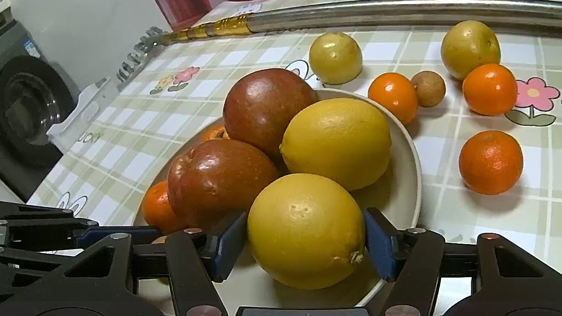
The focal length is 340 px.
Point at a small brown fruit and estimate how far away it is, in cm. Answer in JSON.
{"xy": [428, 88], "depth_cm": 23.6}
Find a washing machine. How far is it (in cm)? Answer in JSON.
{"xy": [21, 110], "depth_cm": 115.9}
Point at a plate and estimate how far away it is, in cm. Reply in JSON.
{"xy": [415, 182], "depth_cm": 17.8}
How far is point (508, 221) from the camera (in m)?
0.165
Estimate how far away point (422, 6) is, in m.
0.329
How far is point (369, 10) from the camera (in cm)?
36.8
